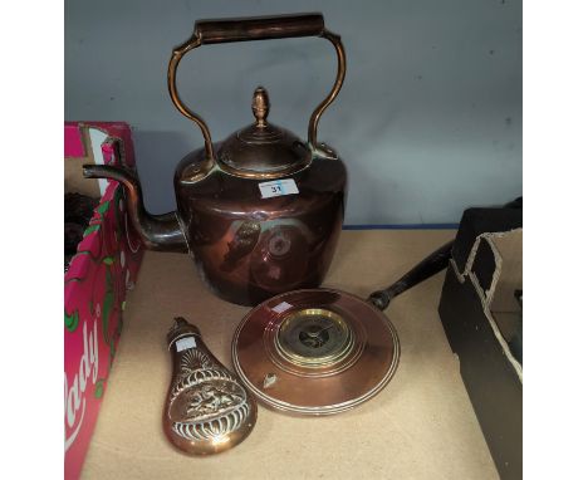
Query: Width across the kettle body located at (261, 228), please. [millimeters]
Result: about 169 mm
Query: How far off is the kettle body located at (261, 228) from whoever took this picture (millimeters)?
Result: about 850 mm
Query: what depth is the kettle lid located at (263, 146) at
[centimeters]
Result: about 87.1 cm
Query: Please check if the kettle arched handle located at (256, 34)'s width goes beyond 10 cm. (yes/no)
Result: yes
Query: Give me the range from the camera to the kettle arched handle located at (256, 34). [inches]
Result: about 32.3 in
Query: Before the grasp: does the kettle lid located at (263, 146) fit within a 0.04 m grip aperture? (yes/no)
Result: no
